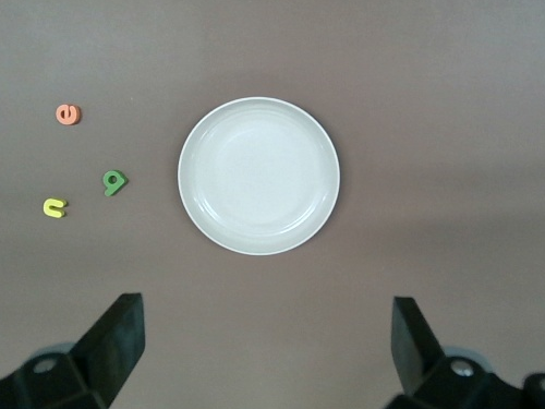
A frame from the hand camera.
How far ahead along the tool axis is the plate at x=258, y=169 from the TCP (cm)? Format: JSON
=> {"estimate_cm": 37.6}
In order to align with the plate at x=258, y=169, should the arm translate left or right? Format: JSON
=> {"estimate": "left"}
